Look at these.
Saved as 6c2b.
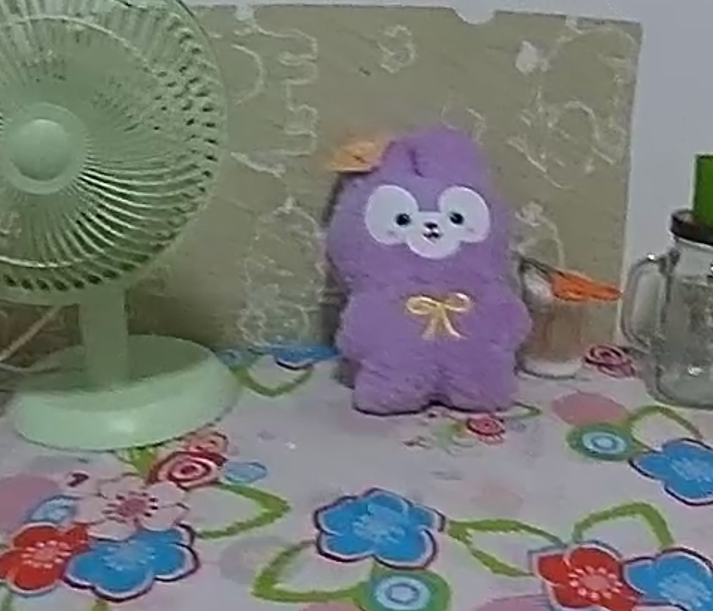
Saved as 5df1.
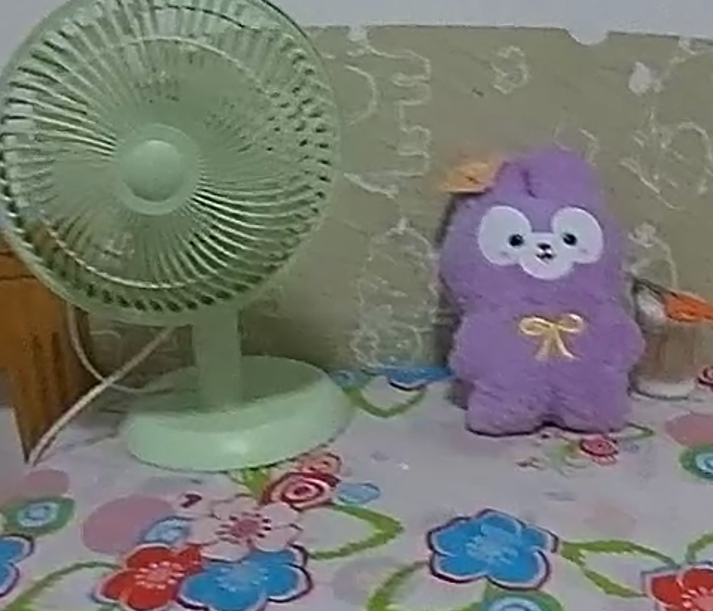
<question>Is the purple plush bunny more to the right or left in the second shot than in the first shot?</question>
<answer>right</answer>
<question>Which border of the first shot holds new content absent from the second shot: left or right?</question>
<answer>right</answer>
